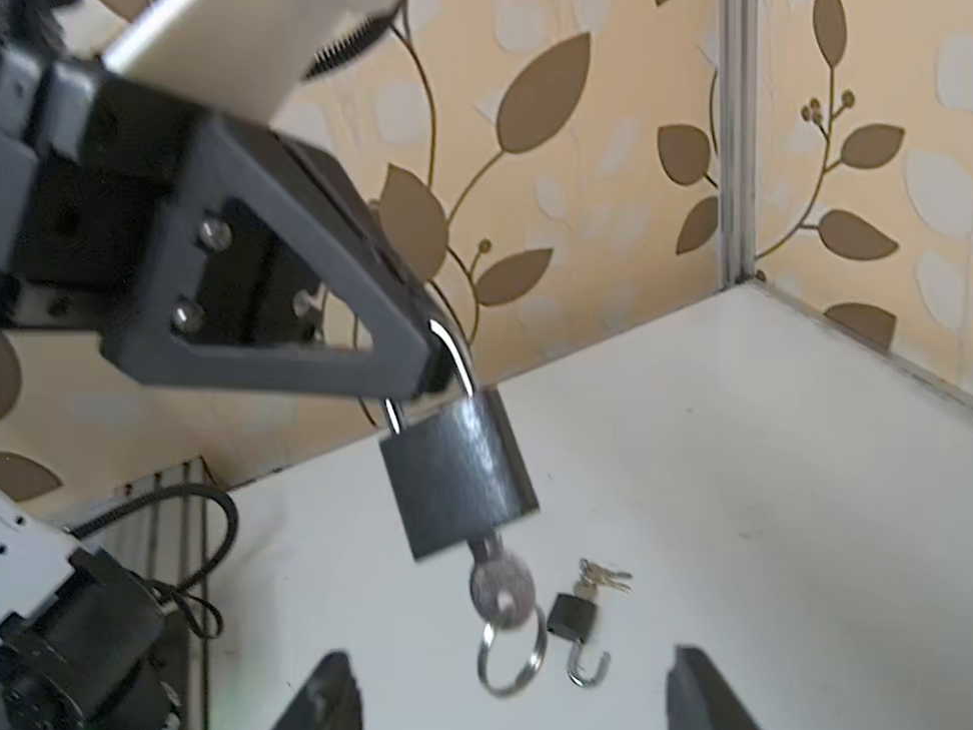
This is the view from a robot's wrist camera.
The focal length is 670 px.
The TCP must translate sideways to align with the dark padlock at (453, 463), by 1.2cm left.
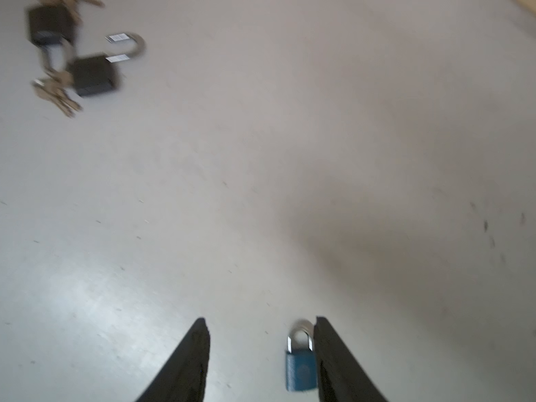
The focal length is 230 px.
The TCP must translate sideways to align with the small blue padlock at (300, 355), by 3.1cm right.
